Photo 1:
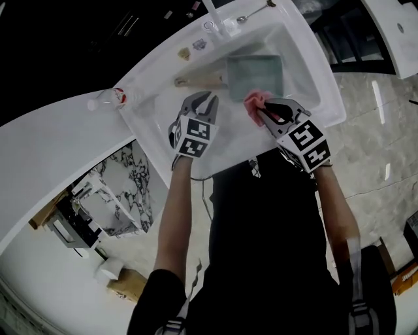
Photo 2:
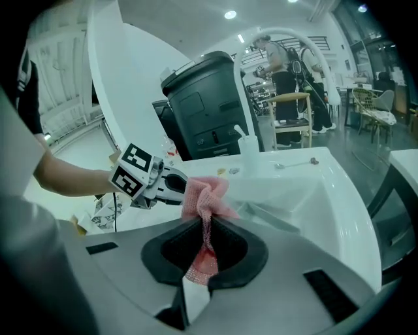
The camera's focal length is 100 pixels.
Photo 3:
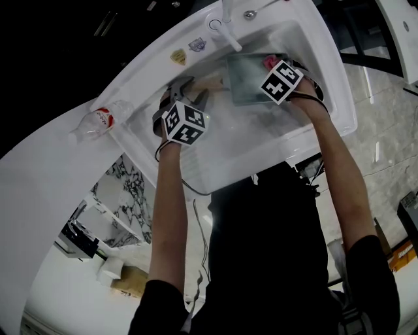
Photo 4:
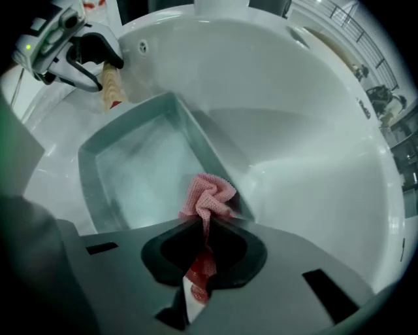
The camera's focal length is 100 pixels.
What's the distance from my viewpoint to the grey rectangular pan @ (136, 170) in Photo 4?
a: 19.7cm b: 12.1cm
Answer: b
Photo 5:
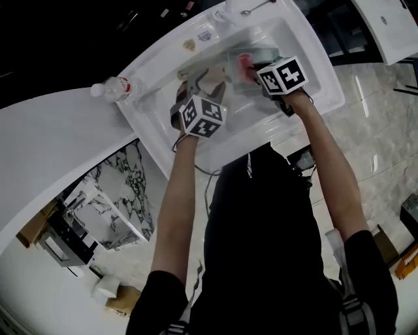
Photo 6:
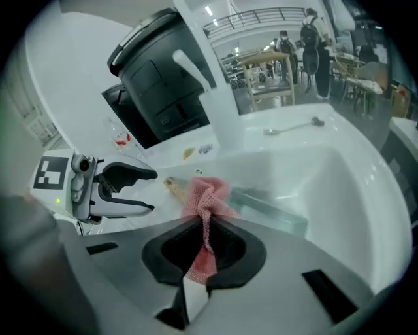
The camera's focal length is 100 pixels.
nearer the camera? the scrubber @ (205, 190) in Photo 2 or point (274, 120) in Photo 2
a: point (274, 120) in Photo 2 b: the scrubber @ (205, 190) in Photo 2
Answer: b
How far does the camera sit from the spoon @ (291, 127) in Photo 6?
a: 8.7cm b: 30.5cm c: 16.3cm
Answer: c
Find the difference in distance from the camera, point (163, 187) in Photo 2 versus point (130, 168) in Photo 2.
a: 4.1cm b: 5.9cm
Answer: b
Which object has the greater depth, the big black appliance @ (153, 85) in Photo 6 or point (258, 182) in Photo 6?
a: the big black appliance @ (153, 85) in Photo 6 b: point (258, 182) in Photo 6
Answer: a
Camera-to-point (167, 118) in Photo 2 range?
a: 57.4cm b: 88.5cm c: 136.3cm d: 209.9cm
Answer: b
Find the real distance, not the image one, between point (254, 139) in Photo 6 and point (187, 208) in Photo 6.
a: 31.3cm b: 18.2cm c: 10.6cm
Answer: b
